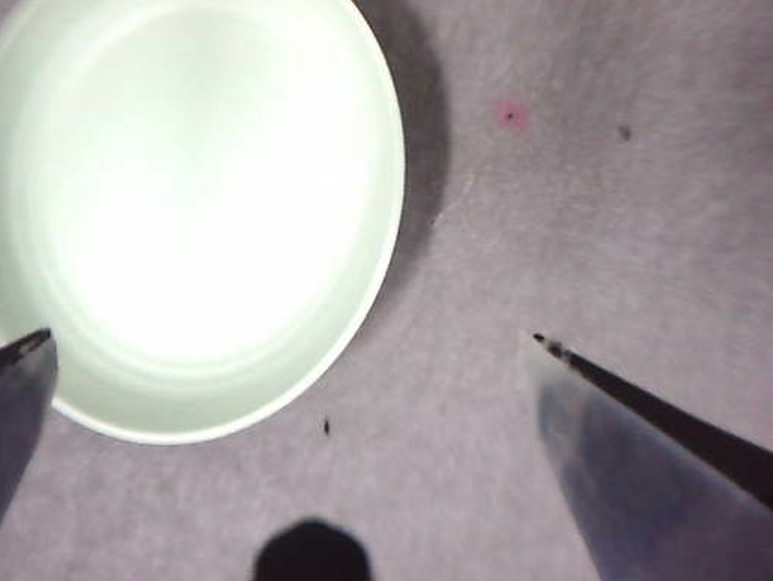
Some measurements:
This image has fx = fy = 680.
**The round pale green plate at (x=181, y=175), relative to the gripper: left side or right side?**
Left.

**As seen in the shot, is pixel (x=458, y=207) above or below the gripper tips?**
Above.

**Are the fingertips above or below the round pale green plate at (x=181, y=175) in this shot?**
Below.

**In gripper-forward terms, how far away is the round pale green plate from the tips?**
16.8 cm.

